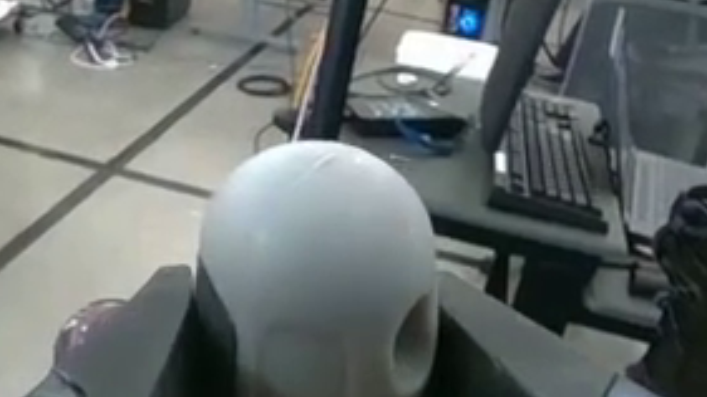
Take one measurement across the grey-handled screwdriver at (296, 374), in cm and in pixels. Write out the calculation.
Real span: about 2.4 cm
Endpoints: (212, 374), (431, 374)
Apparent span = 431 - 212 = 219 px
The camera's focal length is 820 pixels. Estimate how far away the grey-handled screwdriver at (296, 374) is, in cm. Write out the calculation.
Distance = focal length * real span / apparent span = 820 * 2.4 / 219 = 9.0 cm
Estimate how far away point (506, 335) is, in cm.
8.4
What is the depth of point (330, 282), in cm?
8.5
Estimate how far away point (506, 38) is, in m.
1.14
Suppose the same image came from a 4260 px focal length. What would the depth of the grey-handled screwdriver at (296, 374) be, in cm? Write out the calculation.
Distance = focal length * real span / apparent span = 4260 * 2.4 / 219 = 46.7 cm
